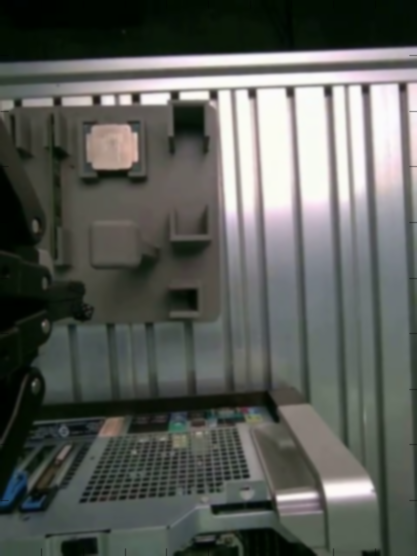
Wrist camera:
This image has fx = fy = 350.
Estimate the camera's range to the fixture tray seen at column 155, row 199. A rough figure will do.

roughly 346 mm

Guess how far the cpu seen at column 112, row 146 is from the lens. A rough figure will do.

roughly 329 mm

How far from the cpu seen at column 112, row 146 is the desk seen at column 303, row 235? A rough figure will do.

roughly 210 mm

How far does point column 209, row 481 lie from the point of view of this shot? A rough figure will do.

roughly 230 mm

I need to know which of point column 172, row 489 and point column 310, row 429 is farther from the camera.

point column 310, row 429

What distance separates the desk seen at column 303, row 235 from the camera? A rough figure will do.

roughly 357 mm

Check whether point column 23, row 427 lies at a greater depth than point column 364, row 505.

no

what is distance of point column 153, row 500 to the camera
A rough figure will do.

roughly 210 mm

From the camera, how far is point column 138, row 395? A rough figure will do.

roughly 356 mm

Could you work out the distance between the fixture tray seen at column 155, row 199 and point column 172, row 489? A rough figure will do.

roughly 250 mm

